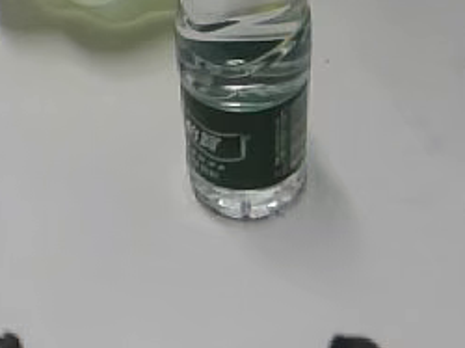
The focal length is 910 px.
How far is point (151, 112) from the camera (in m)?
0.497
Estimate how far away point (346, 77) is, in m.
0.502
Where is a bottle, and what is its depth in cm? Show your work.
Pixel: (244, 32)
Edges: (177, 40), (309, 40)
Span in pixels = 309 − 177 = 132 px
Physical span ≈ 5.3 cm
Distance from the camera = focal length × physical span / span in pixels = 910 × 5.3 / 132 = 36.5 cm
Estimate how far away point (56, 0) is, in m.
0.536
